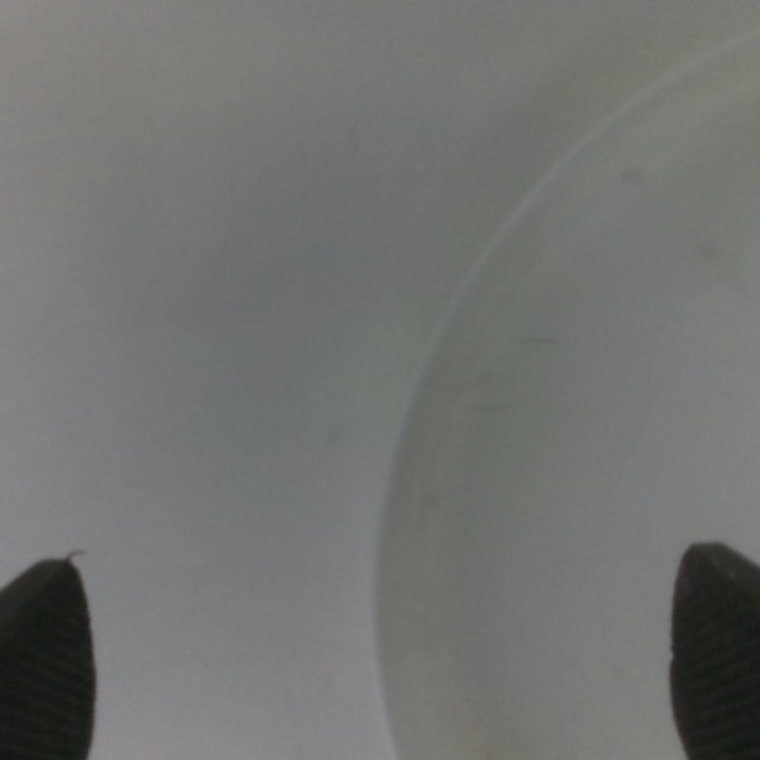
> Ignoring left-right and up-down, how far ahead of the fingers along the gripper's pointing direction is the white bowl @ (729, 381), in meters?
0.06 m
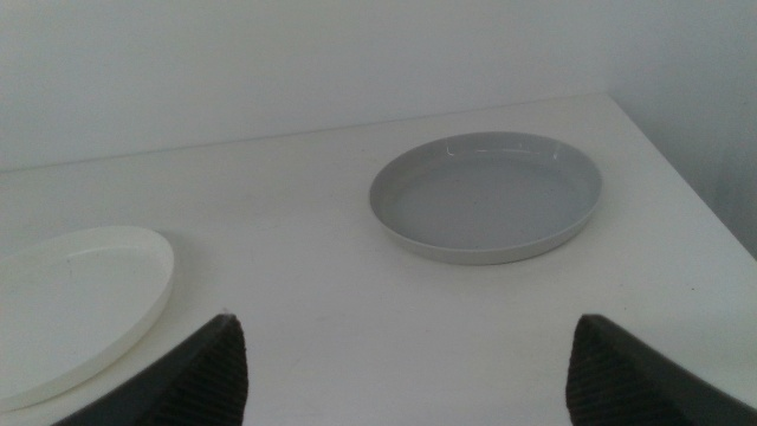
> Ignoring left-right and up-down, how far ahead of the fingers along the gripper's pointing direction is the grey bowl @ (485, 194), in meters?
0.33 m
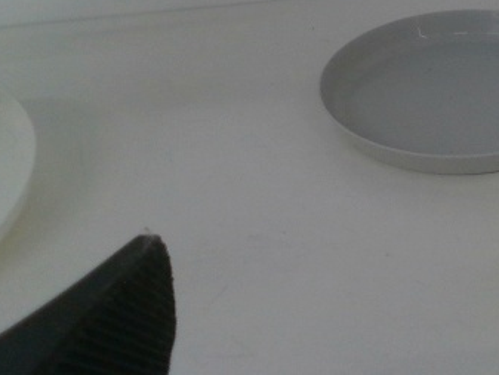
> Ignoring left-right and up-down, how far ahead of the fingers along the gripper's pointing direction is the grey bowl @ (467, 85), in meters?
0.33 m
